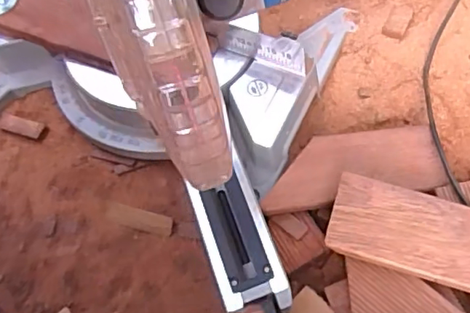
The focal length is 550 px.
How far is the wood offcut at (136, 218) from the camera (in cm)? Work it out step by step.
Edges: (106, 211), (174, 229)
True span ≈ 8.5 cm
Span in pixels = √((174 − 106)² + (229 − 211)²) = 70 px
Distance from the camera = focal length × true span / span in pixels = 550 × 8.5 / 70 = 66.8 cm
